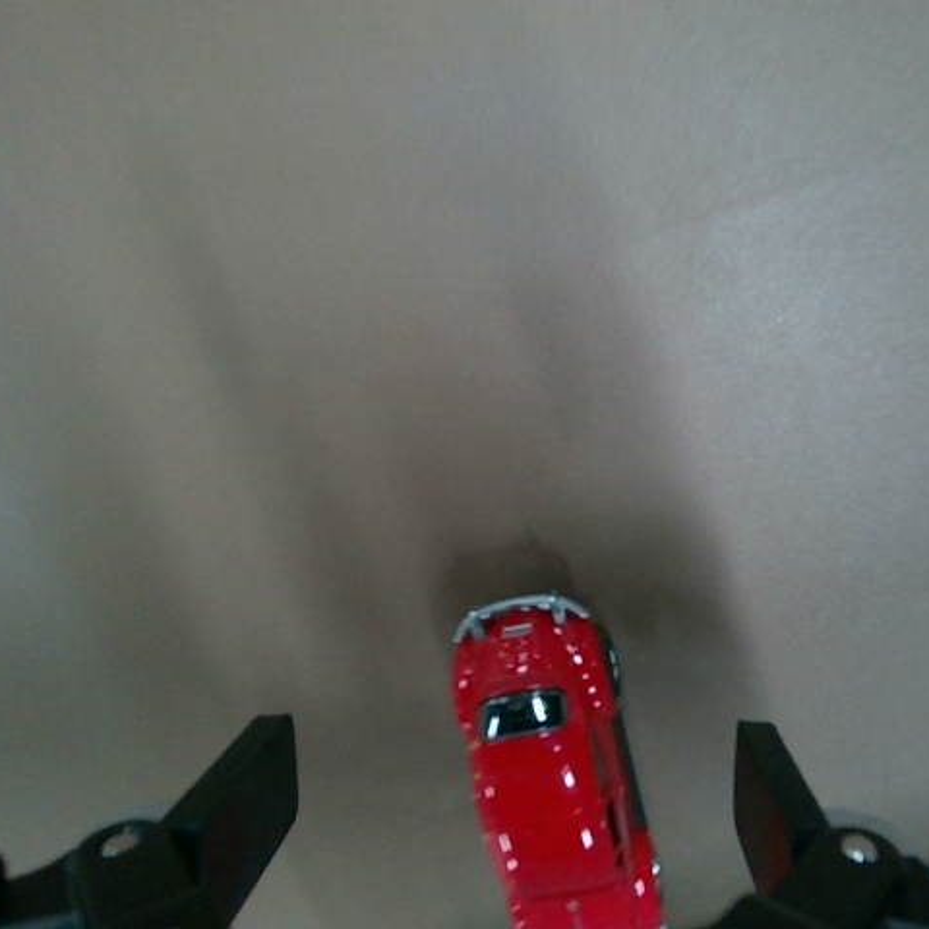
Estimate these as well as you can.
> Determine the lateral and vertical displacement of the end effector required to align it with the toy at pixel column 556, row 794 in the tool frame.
0.3 in right / 0.9 in down
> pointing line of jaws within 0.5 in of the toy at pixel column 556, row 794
no
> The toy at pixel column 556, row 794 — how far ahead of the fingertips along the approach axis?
0.7 in
